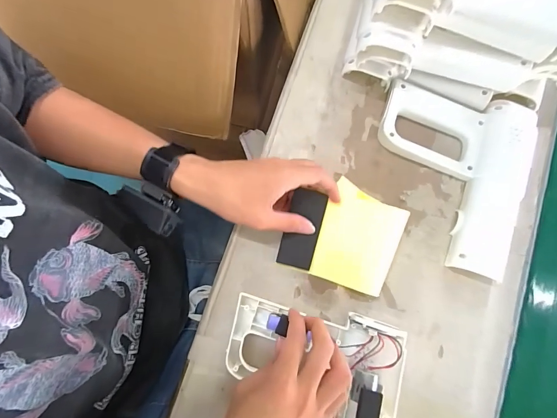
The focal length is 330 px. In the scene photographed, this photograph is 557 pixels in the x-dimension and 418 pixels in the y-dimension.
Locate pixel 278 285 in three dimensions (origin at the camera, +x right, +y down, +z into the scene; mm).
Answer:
(0, 90, 388)

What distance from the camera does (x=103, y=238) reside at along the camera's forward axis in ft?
1.207

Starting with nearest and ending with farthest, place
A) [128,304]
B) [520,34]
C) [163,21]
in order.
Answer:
[520,34]
[163,21]
[128,304]

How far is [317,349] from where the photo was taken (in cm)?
29.2

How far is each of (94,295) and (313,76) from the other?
364 mm

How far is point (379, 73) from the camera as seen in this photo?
0.403 metres

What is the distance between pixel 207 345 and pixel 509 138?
42.3 centimetres

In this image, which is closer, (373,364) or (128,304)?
(373,364)

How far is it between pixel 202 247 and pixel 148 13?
338mm

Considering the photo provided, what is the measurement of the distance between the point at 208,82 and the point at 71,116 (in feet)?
0.516

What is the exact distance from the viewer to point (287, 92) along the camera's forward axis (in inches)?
16.93

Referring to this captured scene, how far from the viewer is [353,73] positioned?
16.90 inches

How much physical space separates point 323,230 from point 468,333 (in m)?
0.199

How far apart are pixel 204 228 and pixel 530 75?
1.562 feet

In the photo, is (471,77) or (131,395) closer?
(471,77)

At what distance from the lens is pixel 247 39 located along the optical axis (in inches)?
17.51

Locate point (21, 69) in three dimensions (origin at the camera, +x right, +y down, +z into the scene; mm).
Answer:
(-252, -137, 322)

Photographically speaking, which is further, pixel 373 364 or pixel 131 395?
pixel 131 395

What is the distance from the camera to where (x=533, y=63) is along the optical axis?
0.345 meters

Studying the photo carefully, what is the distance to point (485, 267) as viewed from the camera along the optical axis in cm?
37.0

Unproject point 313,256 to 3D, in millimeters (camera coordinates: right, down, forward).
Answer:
(41, 55, 384)

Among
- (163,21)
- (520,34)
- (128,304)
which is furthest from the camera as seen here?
(128,304)

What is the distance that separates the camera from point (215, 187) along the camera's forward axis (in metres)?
0.330
